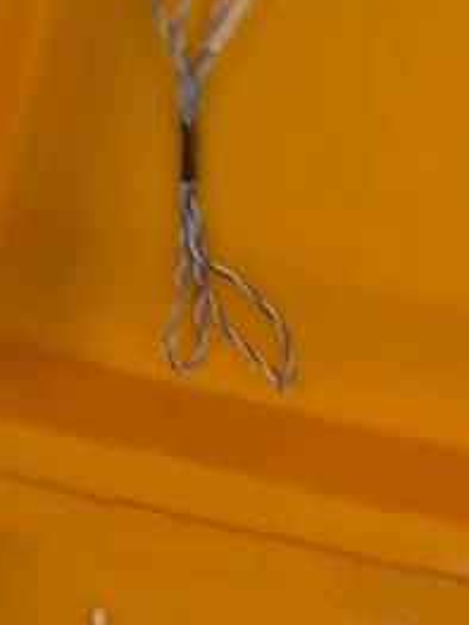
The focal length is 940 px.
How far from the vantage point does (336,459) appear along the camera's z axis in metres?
0.291

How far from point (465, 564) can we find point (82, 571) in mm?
138

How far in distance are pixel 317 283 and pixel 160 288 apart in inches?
2.07

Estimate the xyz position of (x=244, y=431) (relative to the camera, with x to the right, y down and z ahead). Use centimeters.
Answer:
(0.3, 3.7, 29.5)

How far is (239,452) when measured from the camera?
27.7cm

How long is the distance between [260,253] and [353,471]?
0.079 meters

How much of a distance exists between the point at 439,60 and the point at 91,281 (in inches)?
5.33

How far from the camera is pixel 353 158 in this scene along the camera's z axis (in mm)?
309

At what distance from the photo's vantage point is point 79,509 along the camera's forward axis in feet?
0.859

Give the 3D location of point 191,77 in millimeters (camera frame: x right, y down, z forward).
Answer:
(-14, -76, 299)

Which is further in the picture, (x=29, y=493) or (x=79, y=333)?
(x=79, y=333)

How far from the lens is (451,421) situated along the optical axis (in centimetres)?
32.4

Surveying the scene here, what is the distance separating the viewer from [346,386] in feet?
1.055

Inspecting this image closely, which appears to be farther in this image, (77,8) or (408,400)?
(408,400)

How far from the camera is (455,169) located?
0.310m

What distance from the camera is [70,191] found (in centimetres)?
31.1

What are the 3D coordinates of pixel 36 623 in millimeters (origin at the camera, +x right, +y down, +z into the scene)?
(-70, 111, 335)

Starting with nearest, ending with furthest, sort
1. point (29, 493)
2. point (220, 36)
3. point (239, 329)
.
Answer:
point (29, 493) < point (220, 36) < point (239, 329)

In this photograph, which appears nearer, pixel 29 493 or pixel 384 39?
pixel 29 493

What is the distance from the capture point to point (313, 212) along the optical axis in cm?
31.2

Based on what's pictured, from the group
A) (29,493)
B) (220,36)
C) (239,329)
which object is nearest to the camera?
(29,493)

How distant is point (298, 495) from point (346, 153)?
0.115 metres
